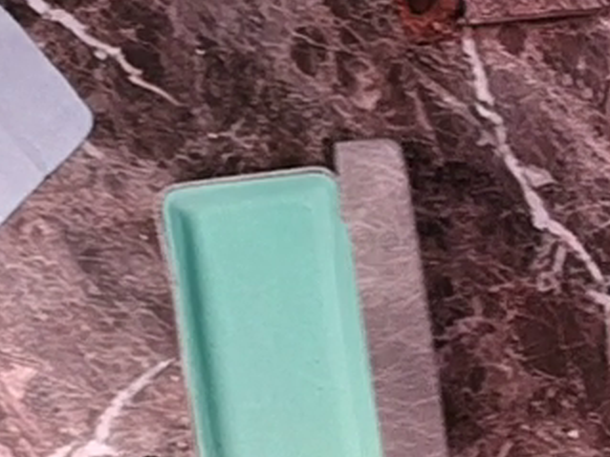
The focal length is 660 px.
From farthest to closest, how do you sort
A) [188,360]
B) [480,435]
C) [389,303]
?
[480,435] > [188,360] > [389,303]

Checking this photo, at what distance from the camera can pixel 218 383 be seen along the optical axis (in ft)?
0.786

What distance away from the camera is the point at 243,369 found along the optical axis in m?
0.241

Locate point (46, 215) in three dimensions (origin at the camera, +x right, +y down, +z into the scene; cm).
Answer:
(-9.9, -0.4, 23.9)

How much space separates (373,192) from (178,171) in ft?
0.340

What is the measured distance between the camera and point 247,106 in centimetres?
24.4

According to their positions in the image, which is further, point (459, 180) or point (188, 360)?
point (459, 180)

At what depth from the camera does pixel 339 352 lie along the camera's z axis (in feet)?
0.799

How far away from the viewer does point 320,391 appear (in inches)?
9.56

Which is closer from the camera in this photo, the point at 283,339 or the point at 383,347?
the point at 383,347

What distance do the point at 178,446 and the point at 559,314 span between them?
0.521 feet

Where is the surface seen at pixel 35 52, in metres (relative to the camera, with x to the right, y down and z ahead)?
(-0.108, -0.067, 0.239)

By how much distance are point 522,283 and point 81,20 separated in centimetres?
20.4

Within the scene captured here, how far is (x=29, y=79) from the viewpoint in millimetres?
238

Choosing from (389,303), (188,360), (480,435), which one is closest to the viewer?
(389,303)

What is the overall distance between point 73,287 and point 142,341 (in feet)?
0.108

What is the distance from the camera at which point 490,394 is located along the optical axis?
0.249m

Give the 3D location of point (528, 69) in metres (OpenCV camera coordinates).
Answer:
(0.091, -0.064, 0.252)

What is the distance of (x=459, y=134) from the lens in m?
0.250

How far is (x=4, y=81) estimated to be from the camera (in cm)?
23.8

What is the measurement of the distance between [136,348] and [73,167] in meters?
0.072

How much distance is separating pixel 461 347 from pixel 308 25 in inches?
5.46
